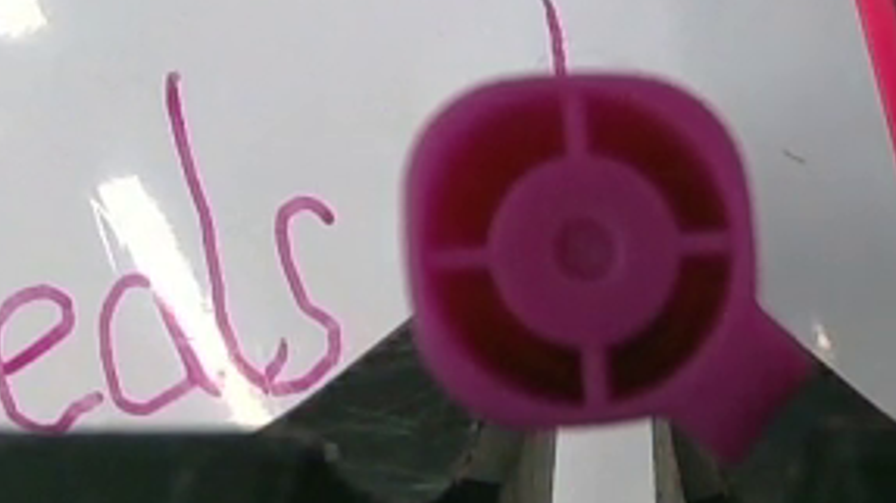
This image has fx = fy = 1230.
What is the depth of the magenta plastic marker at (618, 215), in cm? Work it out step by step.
Real size ≈ 1.9 cm
Endpoints: (585, 422), (640, 80)
Size in pixels = √((640 − 585)² + (422 − 80)²) = 346 px
Depth = focal length × real size ÷ size in pixels = 1230 × 1.9 ÷ 346 = 6.8 cm
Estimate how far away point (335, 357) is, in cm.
21.4
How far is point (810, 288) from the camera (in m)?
0.194
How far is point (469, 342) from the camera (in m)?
0.070
